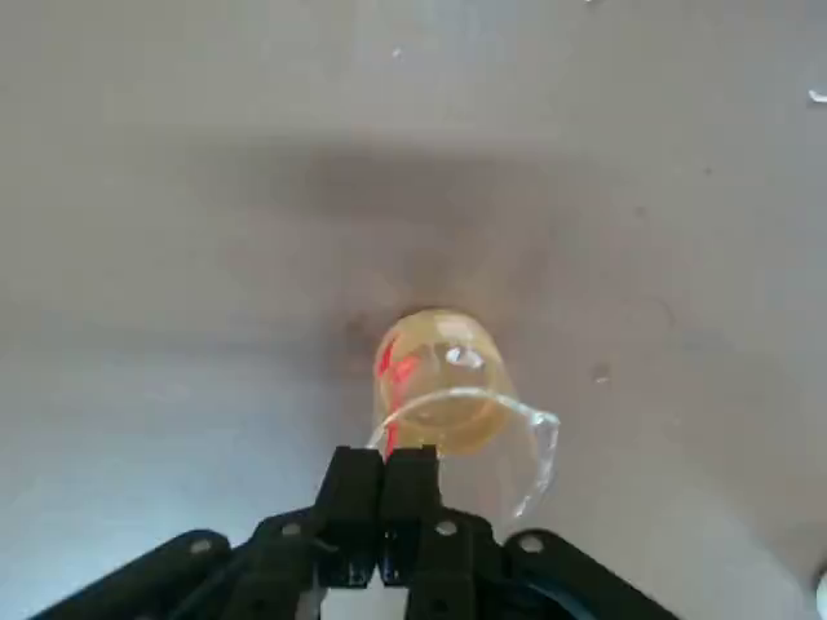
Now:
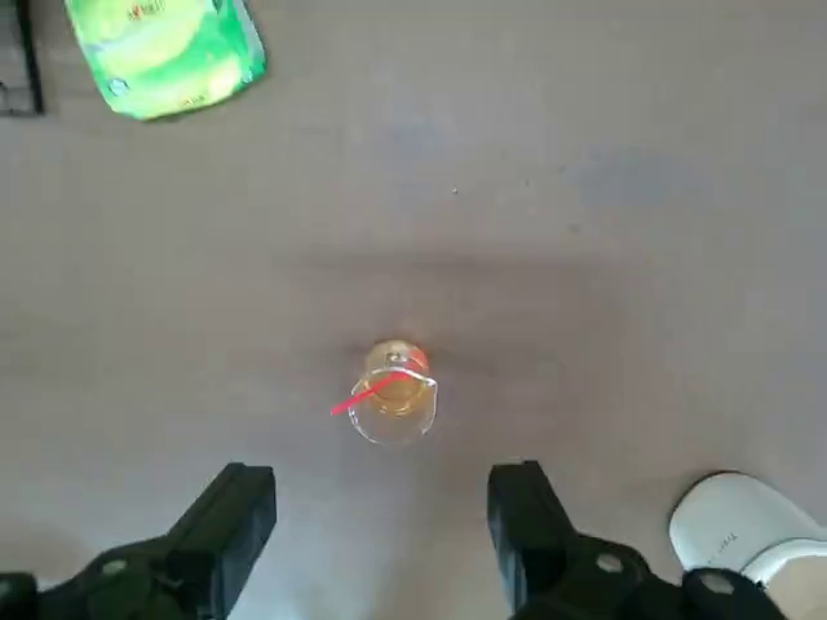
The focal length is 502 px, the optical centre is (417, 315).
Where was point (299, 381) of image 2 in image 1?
[245, 376]
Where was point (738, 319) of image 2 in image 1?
out of view
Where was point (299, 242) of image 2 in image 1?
[241, 92]
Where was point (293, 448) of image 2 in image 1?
[238, 484]
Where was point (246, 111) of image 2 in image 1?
out of view
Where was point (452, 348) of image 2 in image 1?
[538, 324]
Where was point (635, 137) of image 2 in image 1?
out of view
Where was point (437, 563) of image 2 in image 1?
out of view
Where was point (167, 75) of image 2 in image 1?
out of view
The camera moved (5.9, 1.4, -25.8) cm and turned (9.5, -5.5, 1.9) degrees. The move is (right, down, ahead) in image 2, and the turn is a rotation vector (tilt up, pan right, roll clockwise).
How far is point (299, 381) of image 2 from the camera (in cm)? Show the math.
Match in image 1: (245, 376)
Lens distortion: small
Without the rotation = (245, 376) rotated by (-9.5, 5.5, -1.9) degrees = (296, 465)
Parallax in y = 465 - 381 = 84 px
Pixels from centre = 465 - 315 = 150 px
Depth = (focal length × move down - pixels from centre × move ahead) / parallax = (502 × 1.4 - 150 × (-25.8)) / 84 = (702.8 - (-3870)) / 84 = 4572.8 / 84 = 54.4 cm
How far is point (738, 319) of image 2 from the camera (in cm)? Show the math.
Match in image 1: out of view, so can't triangulate
Depth by eye ≈ 51.3 cm
